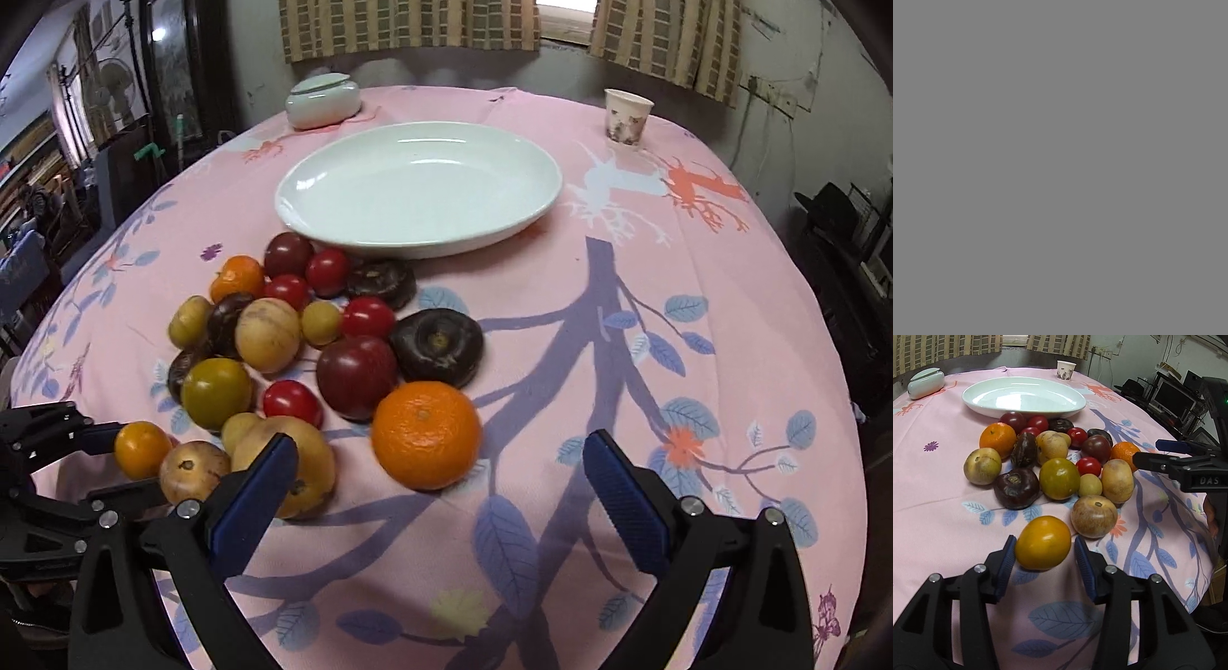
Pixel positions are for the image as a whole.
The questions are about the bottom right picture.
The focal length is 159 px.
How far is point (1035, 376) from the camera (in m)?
0.46
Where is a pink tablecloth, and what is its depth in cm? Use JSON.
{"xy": [916, 489], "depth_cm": 13.5}
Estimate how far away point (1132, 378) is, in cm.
105.3
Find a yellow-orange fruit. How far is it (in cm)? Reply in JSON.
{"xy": [1043, 542], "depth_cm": 9.7}
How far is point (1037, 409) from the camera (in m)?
0.27
